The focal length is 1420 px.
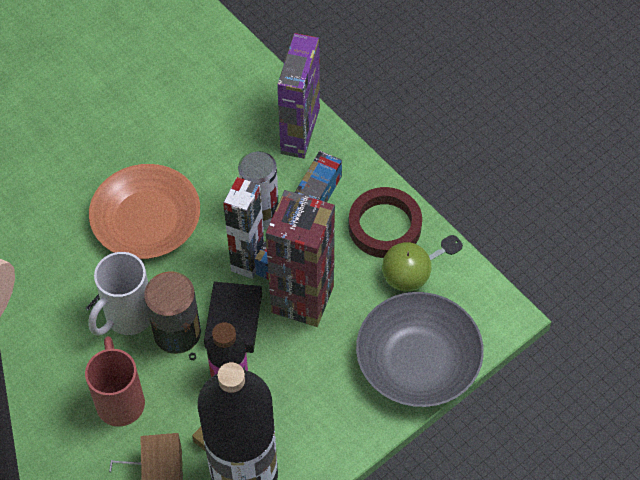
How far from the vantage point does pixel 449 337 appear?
1955 mm

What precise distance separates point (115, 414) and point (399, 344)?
398 millimetres

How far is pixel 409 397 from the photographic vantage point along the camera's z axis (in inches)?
74.89

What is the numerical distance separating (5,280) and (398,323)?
2.715 ft

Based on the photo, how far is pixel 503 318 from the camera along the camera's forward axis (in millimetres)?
1979

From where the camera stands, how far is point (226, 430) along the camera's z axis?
1.636 metres

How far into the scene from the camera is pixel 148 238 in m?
2.042

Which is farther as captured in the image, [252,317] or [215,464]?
[252,317]

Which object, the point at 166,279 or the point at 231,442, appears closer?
the point at 231,442

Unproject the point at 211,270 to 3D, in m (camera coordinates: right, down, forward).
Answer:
(-0.154, 0.043, 2.019)

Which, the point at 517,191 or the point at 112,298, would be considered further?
the point at 517,191

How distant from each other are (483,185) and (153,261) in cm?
130.2

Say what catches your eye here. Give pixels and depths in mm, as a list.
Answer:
- box (235, 310): 1958 mm

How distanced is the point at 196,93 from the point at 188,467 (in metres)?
0.609

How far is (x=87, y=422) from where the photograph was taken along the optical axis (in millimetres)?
1902

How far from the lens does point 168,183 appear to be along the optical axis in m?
2.079

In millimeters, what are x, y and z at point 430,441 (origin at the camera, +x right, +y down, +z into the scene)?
(223, 407, 2861)

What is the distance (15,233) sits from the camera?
2.051 metres
